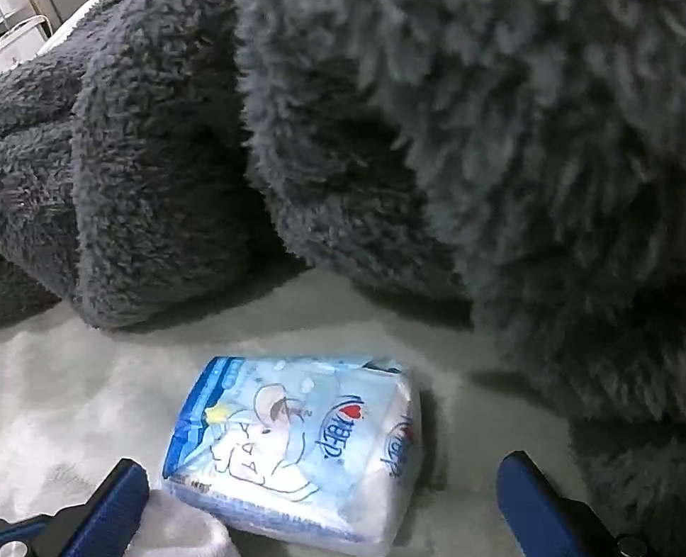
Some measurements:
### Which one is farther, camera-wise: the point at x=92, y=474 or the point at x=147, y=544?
The point at x=92, y=474

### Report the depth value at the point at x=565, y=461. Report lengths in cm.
10.9 cm

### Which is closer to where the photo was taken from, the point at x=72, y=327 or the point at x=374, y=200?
The point at x=374, y=200

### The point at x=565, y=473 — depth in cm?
10.6 cm

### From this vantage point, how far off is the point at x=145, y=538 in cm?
8.7 cm

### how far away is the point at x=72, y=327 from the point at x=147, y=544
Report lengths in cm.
15.6 cm

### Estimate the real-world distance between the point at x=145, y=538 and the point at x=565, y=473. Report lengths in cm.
11.8 cm

